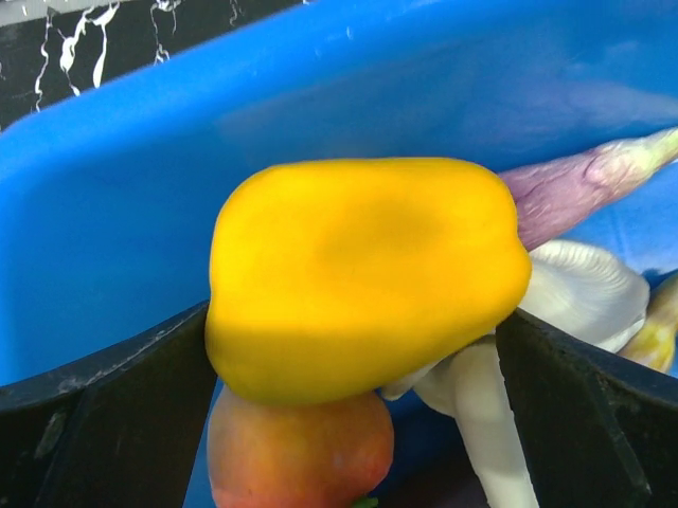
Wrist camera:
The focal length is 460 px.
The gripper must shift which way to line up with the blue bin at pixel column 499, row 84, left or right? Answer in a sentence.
Compared with the jaws, the blue bin at pixel column 499, row 84 is off to the right.

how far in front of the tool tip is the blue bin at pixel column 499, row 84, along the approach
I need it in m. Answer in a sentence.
Along the gripper's pointing direction, the blue bin at pixel column 499, row 84 lies ahead of the fingertips by 0.025 metres.

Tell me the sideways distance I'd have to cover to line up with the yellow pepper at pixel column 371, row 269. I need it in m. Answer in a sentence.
To be in line with the yellow pepper at pixel column 371, row 269, the fingertips should slide 0.004 metres right.

